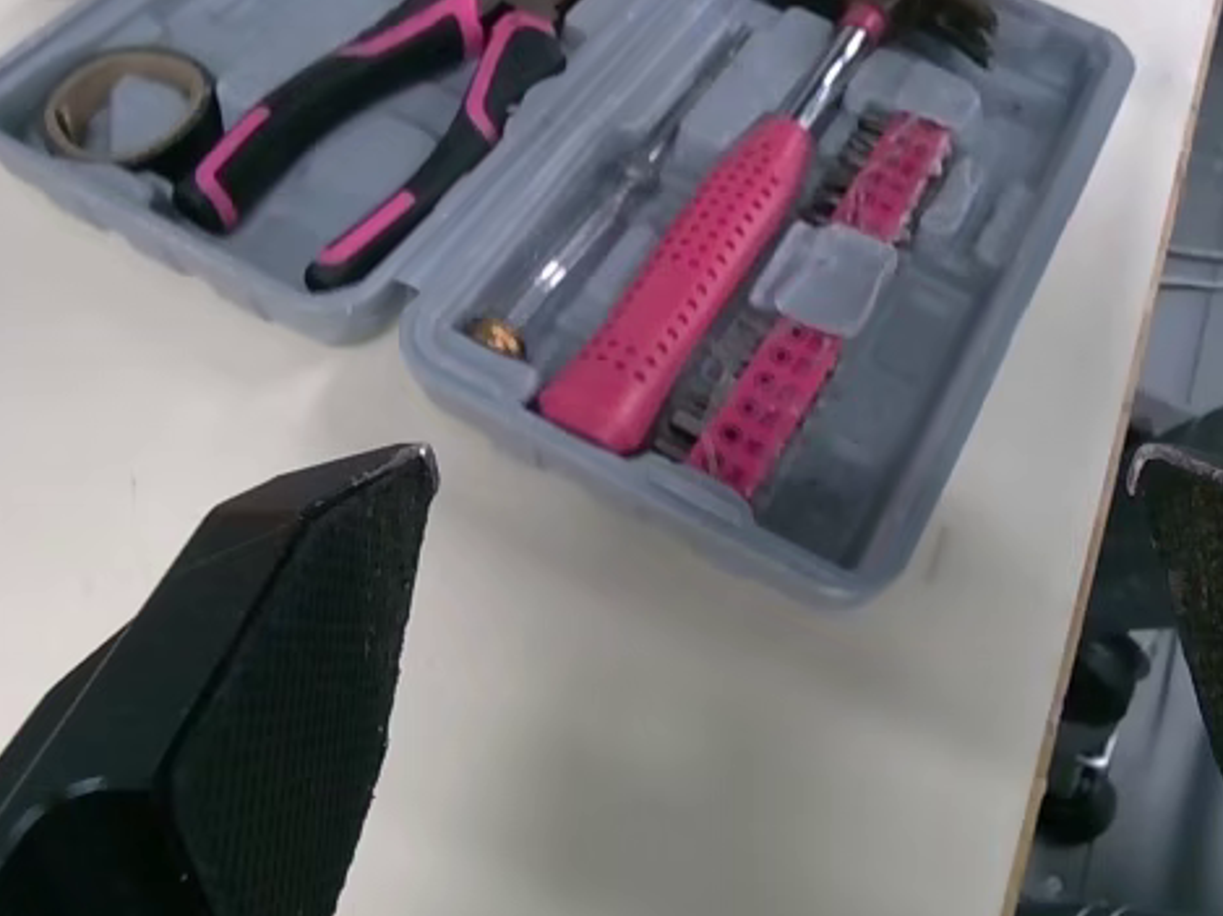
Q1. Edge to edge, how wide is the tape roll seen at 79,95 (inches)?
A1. 1.7 in

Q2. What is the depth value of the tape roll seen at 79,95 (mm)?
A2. 258 mm

